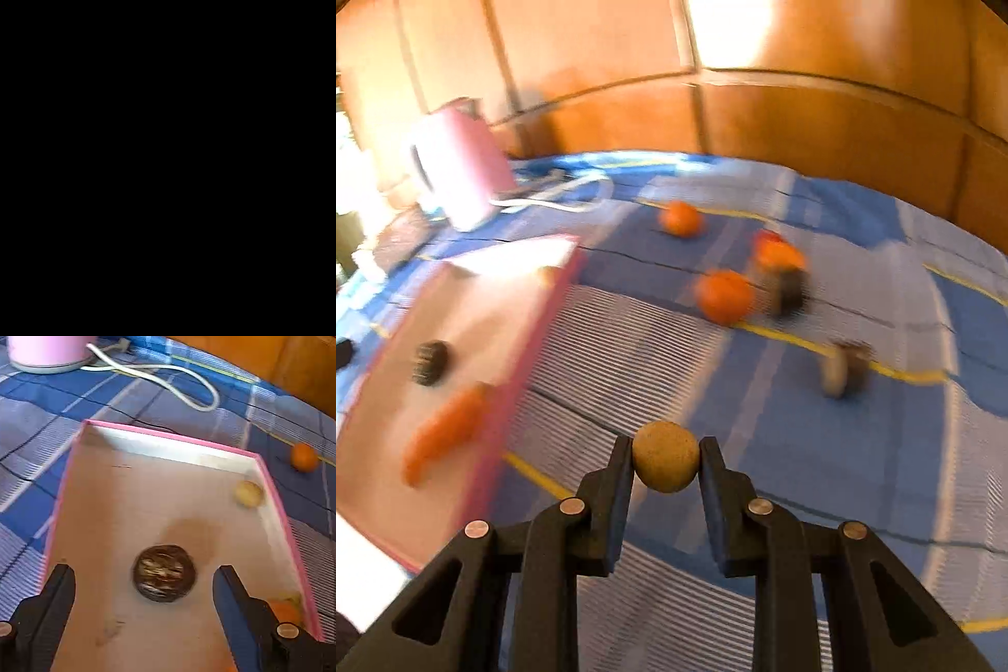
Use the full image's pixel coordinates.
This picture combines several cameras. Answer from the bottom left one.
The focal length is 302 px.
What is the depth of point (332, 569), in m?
0.251
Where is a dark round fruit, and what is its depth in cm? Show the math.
Pixel: (164, 572)
Edge pixels: (131, 573), (196, 573)
Size in pixels = 196 - 131 = 65 px
Real size ≈ 4.4 cm
Depth = focal length · real size / size in pixels = 302 · 4.4 / 65 = 20.4 cm
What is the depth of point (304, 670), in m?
0.057
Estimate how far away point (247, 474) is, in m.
0.310
